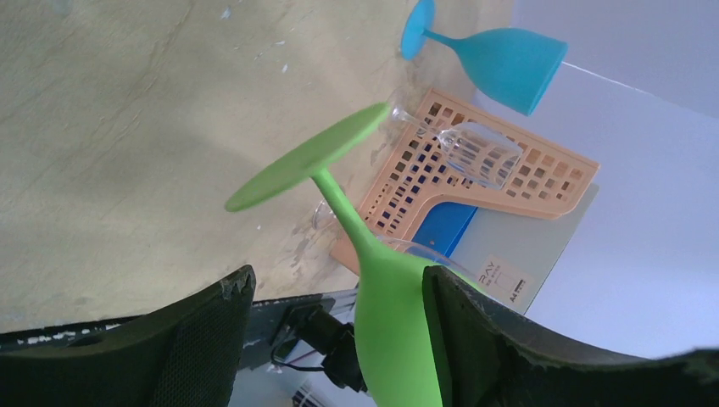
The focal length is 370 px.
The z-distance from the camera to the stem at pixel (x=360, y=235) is sixteen centimetres.
